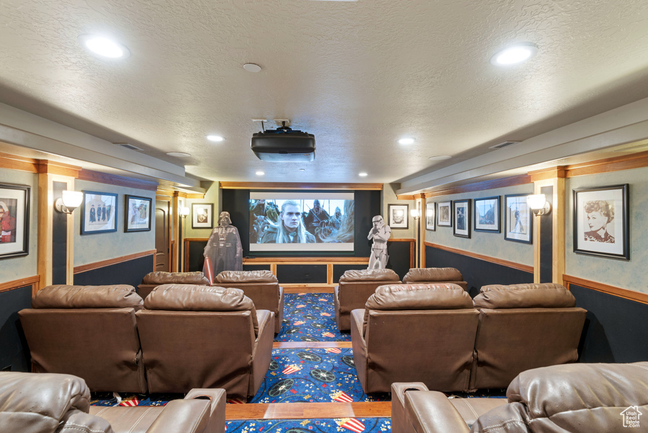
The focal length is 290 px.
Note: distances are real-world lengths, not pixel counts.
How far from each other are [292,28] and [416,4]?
485mm

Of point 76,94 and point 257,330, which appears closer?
point 76,94

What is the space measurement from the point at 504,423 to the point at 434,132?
2.35 metres

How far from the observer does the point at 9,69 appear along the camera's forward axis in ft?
4.94

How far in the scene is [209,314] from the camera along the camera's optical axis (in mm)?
2104

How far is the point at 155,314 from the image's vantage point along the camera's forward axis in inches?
83.2

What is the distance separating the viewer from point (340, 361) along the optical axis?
307cm

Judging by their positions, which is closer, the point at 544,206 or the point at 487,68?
the point at 487,68

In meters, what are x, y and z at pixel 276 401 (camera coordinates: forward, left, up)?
(2.35, 0.39, -1.51)

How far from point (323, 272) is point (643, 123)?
5889mm

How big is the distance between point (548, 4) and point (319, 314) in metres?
4.61

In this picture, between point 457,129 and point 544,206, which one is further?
point 544,206

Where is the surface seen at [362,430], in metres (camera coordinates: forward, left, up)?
(1.98, -0.26, -1.47)

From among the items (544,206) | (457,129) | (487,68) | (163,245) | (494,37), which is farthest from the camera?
(163,245)

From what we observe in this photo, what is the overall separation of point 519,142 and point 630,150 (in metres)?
0.91

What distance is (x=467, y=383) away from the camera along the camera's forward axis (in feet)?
7.61

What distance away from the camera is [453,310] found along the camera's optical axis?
86.1 inches

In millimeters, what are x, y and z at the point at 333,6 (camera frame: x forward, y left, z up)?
(1045, -36, 766)

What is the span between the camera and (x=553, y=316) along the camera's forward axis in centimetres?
220

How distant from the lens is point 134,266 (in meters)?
4.67

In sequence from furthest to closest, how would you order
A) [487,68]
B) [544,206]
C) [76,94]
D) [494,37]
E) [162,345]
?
[544,206] > [162,345] > [76,94] > [487,68] > [494,37]

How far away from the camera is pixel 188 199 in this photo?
7.07m

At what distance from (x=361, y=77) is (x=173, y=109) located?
143 cm
